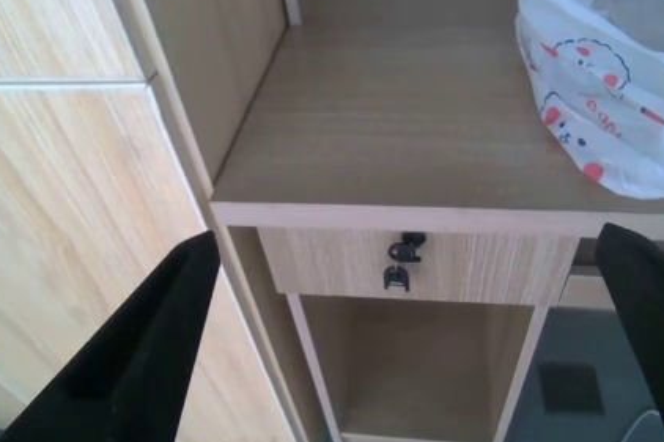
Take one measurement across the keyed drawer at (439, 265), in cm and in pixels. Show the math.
Physical span ~ 28.8 cm
Edges: (268, 259), (567, 271)
Apparent span = sqrt((567 - 268)**2 + (271 - 259)**2) = 299 px
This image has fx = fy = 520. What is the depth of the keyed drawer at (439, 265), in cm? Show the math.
Distance = focal length * physical span / apparent span = 520 * 28.8 / 299 = 50.1 cm
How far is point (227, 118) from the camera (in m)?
0.48
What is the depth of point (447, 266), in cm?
49.5
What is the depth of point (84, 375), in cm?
8.7
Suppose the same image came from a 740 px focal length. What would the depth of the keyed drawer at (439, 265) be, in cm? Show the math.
Distance = focal length * physical span / apparent span = 740 * 28.8 / 299 = 71.3 cm
